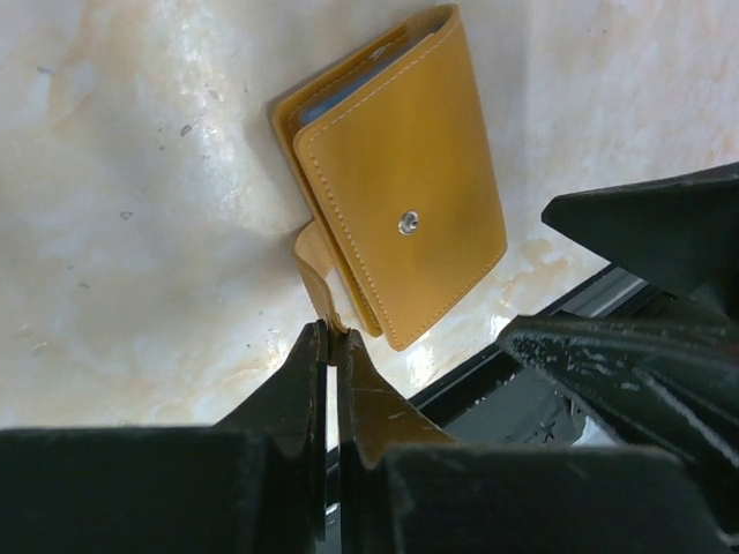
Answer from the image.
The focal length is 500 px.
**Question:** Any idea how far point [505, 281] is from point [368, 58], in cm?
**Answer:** They're about 14.2 cm apart.

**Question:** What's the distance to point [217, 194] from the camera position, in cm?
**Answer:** Point [217, 194] sits about 14.7 cm away.

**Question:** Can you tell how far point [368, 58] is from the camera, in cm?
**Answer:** Around 16.1 cm.

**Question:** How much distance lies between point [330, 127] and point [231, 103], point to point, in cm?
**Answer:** Straight line: 2.9 cm.

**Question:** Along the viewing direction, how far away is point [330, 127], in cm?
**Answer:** About 14.6 cm from the camera.

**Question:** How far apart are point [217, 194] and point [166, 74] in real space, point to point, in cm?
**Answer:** Close to 3.6 cm.

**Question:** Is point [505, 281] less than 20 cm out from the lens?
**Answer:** no

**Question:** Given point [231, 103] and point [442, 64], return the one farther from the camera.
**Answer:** Point [442, 64], it's more distant.

